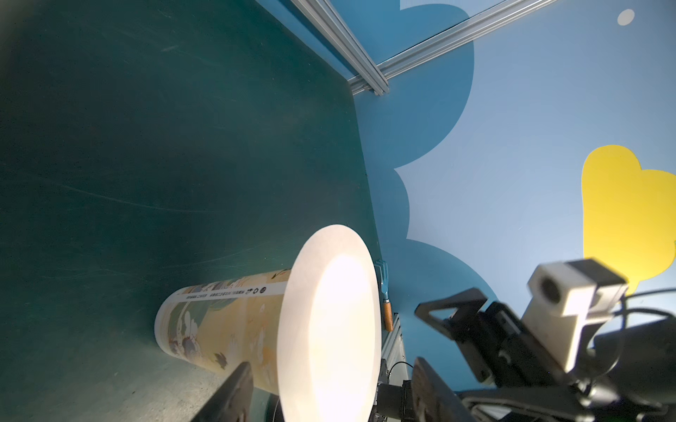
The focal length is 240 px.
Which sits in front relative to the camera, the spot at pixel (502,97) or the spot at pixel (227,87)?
The spot at pixel (227,87).

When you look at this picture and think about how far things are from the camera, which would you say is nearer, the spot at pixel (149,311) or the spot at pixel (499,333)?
The spot at pixel (149,311).

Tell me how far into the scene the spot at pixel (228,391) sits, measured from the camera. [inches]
3 inches.

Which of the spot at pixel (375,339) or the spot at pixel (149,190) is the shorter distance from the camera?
The spot at pixel (375,339).

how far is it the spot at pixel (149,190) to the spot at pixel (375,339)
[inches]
9 inches.

